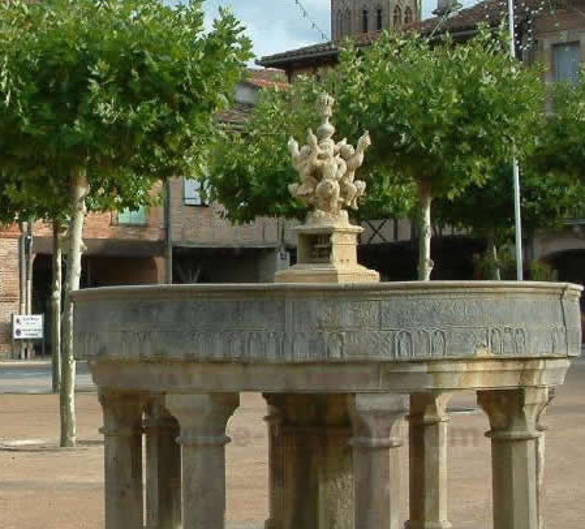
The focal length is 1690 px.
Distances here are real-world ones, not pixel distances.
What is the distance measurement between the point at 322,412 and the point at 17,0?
11220 mm

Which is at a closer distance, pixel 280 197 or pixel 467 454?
pixel 467 454

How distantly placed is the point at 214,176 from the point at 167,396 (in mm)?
23445

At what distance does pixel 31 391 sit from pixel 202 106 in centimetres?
1323

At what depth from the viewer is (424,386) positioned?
25.2ft

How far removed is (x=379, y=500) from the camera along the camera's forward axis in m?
7.64

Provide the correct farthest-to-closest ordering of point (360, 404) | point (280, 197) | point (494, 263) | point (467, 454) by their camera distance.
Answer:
point (494, 263) → point (280, 197) → point (467, 454) → point (360, 404)

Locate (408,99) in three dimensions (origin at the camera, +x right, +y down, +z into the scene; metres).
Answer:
(1.63, -2.32, 23.82)

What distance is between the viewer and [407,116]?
2376cm

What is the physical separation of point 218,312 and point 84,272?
45.2m

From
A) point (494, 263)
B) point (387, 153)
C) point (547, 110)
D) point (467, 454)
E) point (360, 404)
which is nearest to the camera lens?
point (360, 404)

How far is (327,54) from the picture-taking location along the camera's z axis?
57729 mm

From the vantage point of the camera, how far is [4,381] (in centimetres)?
3455

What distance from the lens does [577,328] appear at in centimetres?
848

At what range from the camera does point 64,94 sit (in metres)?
18.0

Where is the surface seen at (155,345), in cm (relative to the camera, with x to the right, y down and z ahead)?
(-64, 38, 797)

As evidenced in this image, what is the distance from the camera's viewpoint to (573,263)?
54.6 meters

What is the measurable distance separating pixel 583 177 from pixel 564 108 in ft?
4.63

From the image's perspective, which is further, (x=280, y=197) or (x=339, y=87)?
(x=280, y=197)

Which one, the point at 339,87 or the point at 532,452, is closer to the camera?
the point at 532,452

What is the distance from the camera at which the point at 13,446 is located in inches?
737

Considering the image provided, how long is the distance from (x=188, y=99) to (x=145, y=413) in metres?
8.72

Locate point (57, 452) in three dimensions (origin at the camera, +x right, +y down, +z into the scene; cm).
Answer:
(-254, 204, 1831)
